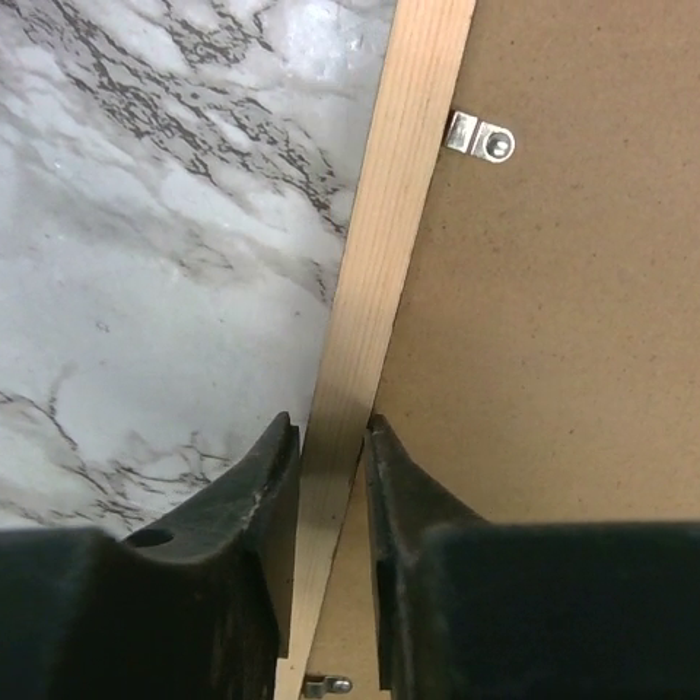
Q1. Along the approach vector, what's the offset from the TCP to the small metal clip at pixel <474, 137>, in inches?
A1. Around 1.5 in to go.

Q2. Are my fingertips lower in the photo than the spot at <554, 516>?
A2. No.

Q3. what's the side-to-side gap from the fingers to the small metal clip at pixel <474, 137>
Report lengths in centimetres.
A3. Roughly 3.1 cm right for the small metal clip at pixel <474, 137>.

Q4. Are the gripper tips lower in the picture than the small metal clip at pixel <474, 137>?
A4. Yes.

